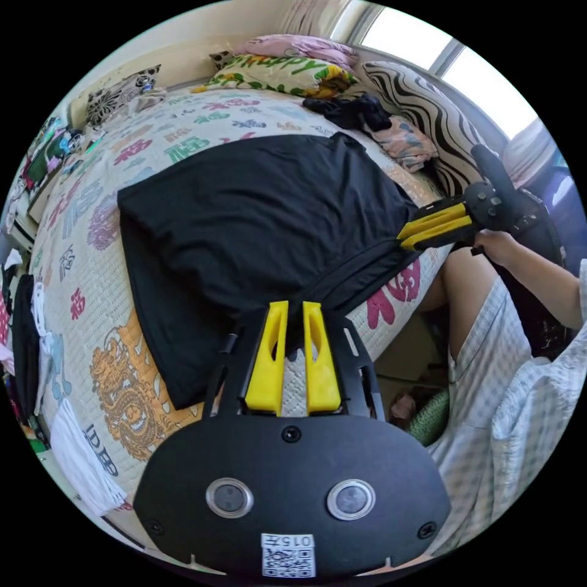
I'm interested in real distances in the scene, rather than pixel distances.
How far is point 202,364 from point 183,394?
0.044 metres

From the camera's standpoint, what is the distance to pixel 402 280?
0.287 metres

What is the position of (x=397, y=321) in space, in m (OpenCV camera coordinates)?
(0.181, 0.038, 0.276)

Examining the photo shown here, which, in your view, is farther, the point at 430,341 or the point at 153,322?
the point at 430,341

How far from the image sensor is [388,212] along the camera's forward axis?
11.31 inches

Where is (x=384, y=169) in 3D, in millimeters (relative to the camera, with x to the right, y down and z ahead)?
(272, -406, 396)

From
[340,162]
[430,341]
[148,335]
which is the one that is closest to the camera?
[148,335]

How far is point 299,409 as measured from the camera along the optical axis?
19.1cm

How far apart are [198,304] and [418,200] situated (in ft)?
1.984

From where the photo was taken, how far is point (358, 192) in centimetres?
27.3

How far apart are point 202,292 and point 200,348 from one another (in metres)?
0.064

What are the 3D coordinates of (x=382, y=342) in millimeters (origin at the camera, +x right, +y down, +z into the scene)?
(141, 68, 258)

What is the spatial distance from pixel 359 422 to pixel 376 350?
232 mm

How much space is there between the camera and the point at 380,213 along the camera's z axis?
28.2 cm

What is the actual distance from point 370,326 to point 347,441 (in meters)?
0.227

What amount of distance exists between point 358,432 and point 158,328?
22.5cm

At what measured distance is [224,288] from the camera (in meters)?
0.184

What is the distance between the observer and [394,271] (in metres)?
0.266

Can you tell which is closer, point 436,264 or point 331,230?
point 331,230

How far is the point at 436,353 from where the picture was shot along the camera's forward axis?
102.9 cm

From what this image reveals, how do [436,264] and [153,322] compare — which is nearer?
[153,322]

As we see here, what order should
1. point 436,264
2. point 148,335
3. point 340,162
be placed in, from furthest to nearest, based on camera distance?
point 436,264 → point 340,162 → point 148,335

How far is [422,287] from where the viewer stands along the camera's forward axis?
0.321 m
